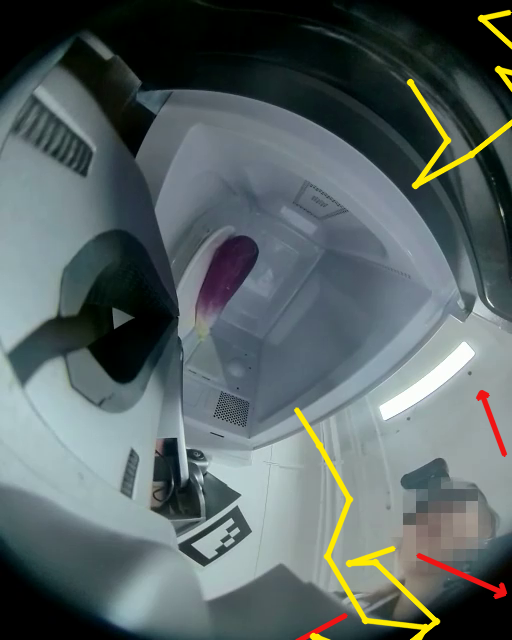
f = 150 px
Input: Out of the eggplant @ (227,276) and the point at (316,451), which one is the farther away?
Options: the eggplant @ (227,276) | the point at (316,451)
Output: the point at (316,451)
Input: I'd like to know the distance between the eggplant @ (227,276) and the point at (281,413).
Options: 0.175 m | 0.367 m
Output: 0.175 m
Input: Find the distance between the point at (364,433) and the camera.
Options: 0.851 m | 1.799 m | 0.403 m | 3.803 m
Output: 1.799 m
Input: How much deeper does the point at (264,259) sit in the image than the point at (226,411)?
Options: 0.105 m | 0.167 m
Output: 0.105 m
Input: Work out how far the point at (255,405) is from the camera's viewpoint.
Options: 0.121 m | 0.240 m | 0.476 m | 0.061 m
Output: 0.240 m
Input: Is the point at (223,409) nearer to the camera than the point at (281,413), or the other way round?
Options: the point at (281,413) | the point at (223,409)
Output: the point at (281,413)
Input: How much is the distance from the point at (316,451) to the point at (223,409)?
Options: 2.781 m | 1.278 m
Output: 2.781 m
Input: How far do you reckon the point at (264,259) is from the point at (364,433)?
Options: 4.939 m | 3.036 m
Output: 3.036 m
